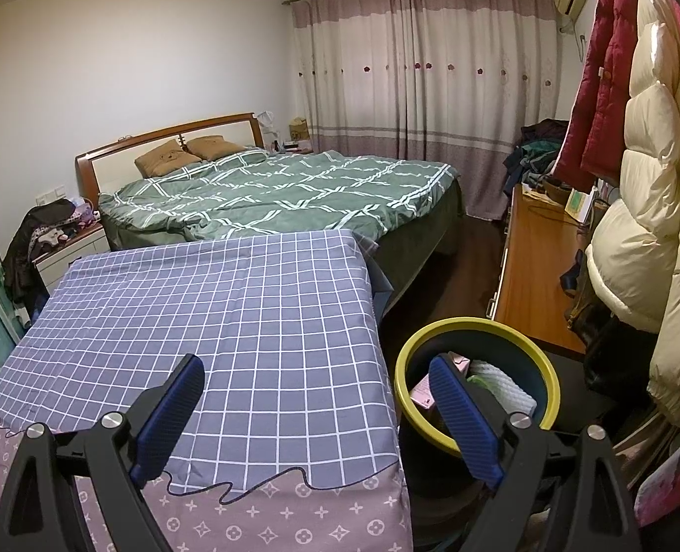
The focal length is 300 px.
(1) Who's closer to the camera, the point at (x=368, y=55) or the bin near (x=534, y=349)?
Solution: The closer one is the bin near (x=534, y=349).
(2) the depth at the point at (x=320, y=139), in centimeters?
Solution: Somewhere near 321.2 centimeters.
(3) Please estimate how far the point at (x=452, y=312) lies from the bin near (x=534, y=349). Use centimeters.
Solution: It's about 128.4 centimeters.
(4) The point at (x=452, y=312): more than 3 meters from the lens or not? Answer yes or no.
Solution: no
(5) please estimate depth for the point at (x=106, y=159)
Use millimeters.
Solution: Somewhere near 1681 millimeters.
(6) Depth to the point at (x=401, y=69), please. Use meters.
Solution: I'd estimate 2.420 meters.
